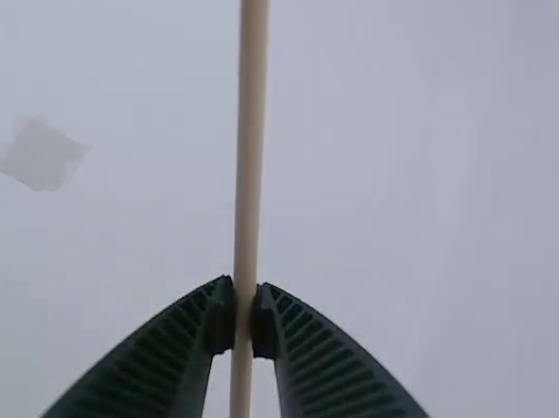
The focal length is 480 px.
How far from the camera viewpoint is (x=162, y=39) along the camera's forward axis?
36.6 centimetres

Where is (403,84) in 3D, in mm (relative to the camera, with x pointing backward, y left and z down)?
(-415, -106, -107)

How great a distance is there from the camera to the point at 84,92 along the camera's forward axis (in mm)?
363

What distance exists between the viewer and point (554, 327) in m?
0.455

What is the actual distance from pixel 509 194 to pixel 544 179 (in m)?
0.035

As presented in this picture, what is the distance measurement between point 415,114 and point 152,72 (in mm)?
222

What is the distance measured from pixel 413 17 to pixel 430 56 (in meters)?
0.036

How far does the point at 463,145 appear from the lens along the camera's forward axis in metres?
0.426

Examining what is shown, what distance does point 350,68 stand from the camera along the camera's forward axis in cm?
40.7

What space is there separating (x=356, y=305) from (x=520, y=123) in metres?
0.215

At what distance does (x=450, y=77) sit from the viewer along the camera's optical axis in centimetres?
42.0

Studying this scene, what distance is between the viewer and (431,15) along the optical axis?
0.412 meters

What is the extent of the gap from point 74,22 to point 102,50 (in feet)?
0.096

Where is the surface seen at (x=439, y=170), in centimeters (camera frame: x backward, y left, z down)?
(-42.6, -13.9, -3.4)

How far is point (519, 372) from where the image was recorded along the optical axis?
455 mm

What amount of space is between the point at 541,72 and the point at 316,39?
7.94 inches

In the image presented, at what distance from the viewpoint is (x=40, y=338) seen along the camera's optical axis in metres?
0.372

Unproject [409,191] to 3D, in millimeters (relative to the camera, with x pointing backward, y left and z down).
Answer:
(-424, -113, -15)
